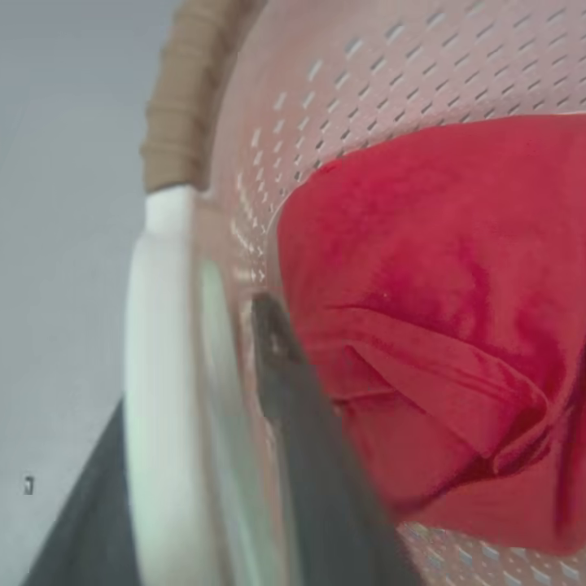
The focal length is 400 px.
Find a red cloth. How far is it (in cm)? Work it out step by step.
Pixel: (518, 253)
Opposite edges: (515, 118), (529, 547)
Span in pixels = sqrt((529 - 515)^2 + (547 - 118)^2) = 429 px
Physical span ≈ 21.9 cm
Depth = focal length * physical span / span in pixels = 400 * 21.9 / 429 = 20.4 cm
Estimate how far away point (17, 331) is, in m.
0.24
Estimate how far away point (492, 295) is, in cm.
19.4
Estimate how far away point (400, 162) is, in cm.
21.3
